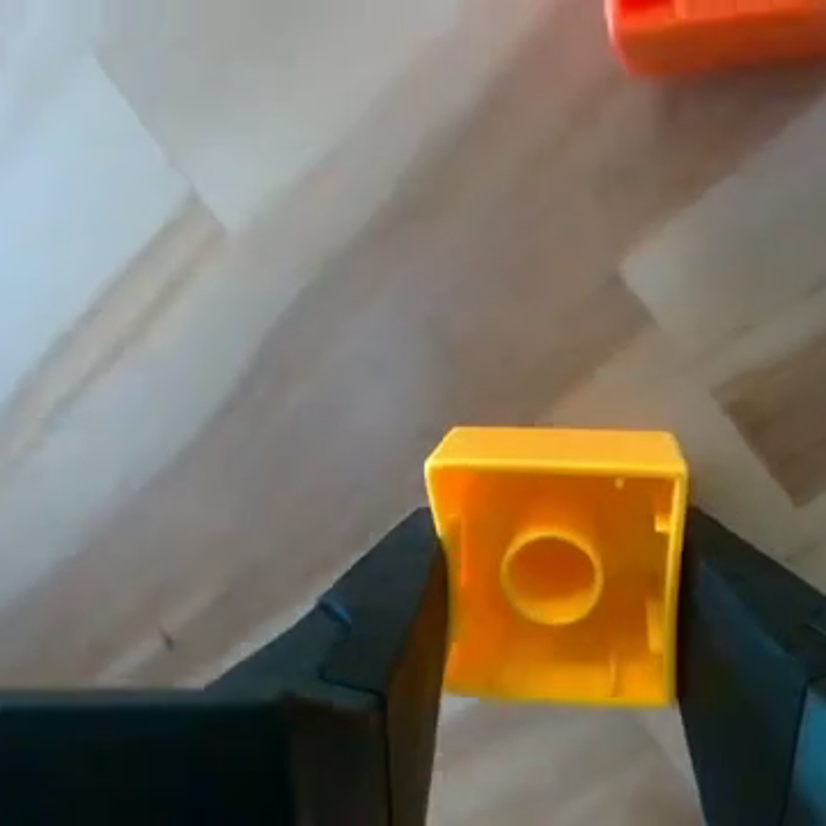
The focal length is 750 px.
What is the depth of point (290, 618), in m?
0.14
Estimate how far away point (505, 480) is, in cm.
9.3
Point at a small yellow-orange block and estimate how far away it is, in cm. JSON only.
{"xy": [558, 503], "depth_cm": 9.3}
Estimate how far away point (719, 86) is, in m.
0.10
